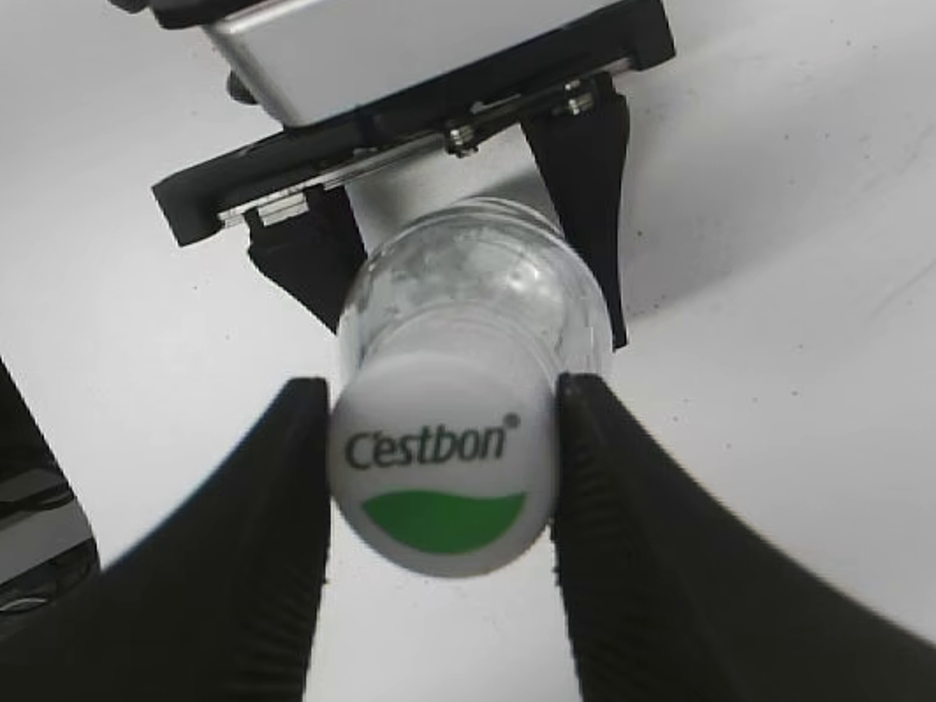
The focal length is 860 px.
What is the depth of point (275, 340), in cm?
29.9
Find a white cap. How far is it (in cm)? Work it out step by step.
Pixel: (444, 461)
Edge pixels: (443, 322), (443, 576)
Size in pixels = 576 - 322 = 254 px
True size ~ 3.2 cm
Distance from the camera = focal length * true size / size in pixels = 860 * 3.2 / 254 = 10.8 cm
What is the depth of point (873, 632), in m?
0.065
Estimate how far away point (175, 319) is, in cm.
30.3
